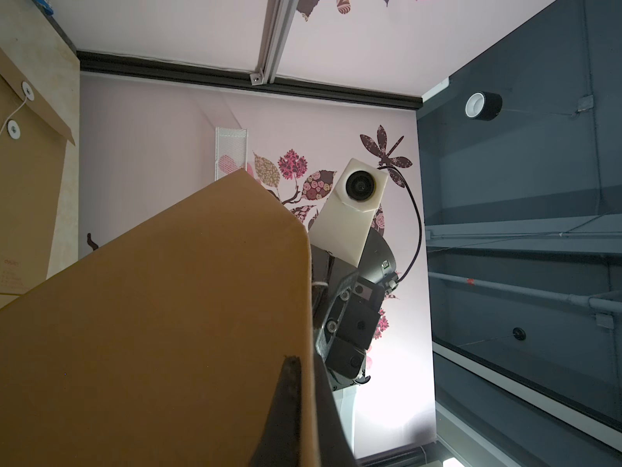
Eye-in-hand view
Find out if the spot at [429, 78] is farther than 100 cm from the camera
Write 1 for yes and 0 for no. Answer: 0
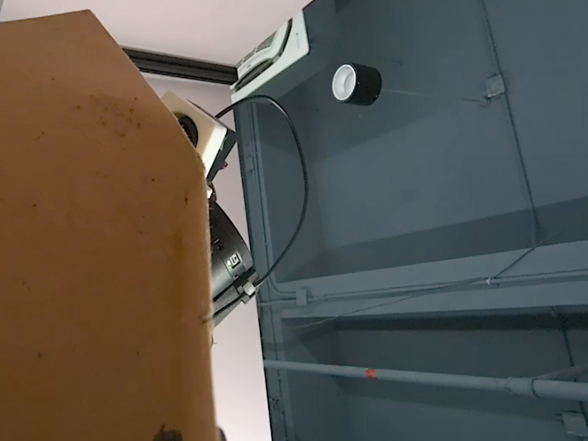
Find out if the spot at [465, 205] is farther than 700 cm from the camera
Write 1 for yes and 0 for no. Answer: 0
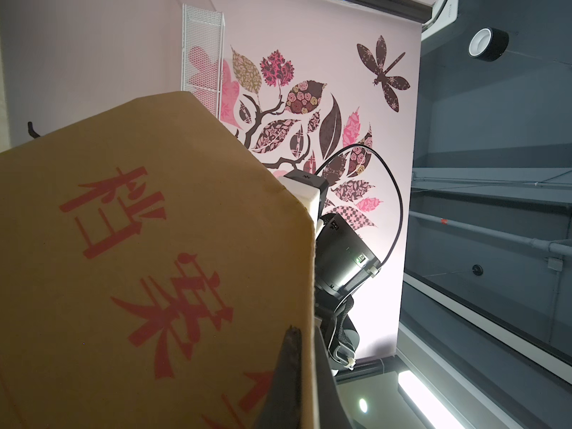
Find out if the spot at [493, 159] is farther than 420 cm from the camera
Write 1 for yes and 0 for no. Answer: 0
